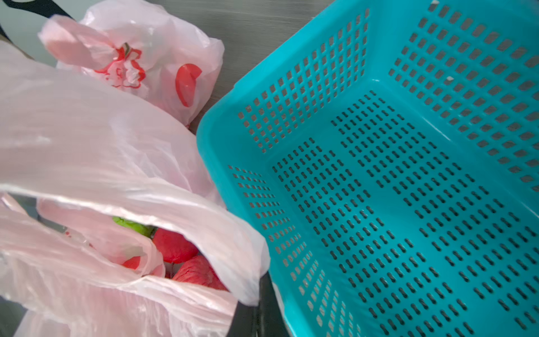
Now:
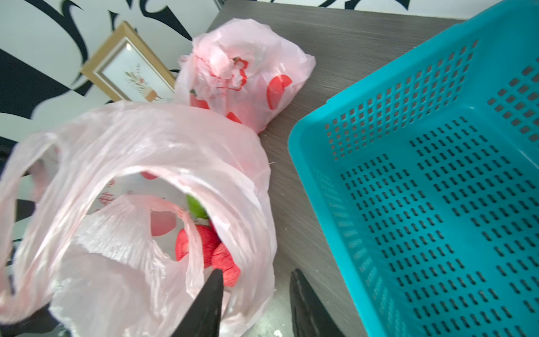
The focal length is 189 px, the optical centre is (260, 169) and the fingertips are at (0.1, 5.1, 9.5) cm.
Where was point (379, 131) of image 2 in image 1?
[300, 114]
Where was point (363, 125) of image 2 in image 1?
[281, 109]
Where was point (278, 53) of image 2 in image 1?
[175, 37]
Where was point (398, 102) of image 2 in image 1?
[311, 80]
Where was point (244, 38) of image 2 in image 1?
[122, 18]
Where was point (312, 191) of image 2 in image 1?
[228, 194]
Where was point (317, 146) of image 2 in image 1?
[236, 140]
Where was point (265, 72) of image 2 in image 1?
[168, 62]
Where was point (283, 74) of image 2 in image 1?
[189, 63]
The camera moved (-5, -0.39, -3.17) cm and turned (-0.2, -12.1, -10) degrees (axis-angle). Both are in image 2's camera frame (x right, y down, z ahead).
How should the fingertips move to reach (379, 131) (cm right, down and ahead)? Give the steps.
In image 1: (300, 114)
Lens distortion: small
Without the rotation = (300, 114) rotated by (0.2, 12.1, 10) degrees = (354, 121)
Parallax in x = 354 - 379 = -25 px
Pixels from centre = 354 - 260 = 94 px
Depth = (focal length · move right - pixels from centre · move ahead) / parallax = (189 · (-5) - 94 · (-3.17)) / (-25) = (-945 - (-297.98)) / (-25) = -647.02 / (-25) = 25.9 cm
Right of the camera ≈ 16.4 cm
Down from the camera ≈ -4.9 cm
From the fingertips = (right, down, depth) - fingertips = (16.4, -4.9, 25.9) - (0.1, 5.1, 9.5) = (16.3, -10.0, 16.4) cm
Between the fingers? no
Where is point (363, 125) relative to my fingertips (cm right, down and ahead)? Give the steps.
In image 1: (281, 109)
Lens distortion: small
Without the rotation = (281, 109) rotated by (0.2, 12.1, 10) degrees = (334, 113)
Parallax in x = 334 - 363 = -29 px
Pixels from centre = 334 - 260 = 74 px
Depth = (focal length · move right - pixels from centre · move ahead) / parallax = (189 · (-5) - 74 · (-3.17)) / (-29) = (-945 - (-234.58)) / (-29) = -710.42 / (-29) = 24.5 cm
Right of the camera ≈ 13.3 cm
Down from the camera ≈ -5.4 cm
From the fingertips = (right, down, depth) - fingertips = (13.3, -5.4, 24.5) - (0.1, 5.1, 9.5) = (13.2, -10.5, 15.0) cm
Between the fingers? no
